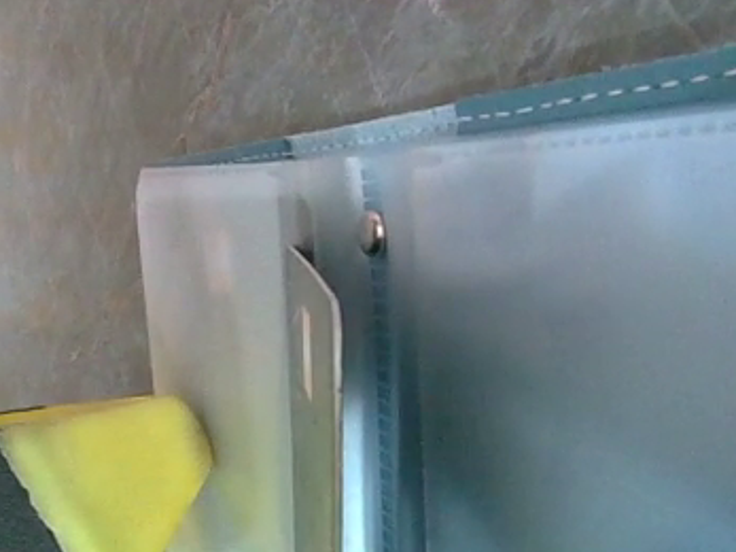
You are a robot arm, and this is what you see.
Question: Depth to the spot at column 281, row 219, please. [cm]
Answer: 13.0cm

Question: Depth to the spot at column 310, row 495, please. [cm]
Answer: 11.7cm

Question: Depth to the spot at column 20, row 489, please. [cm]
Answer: 12.0cm

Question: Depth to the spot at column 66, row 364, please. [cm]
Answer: 27.2cm

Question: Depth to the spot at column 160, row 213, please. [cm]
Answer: 16.3cm

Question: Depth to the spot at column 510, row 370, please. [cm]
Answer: 9.7cm

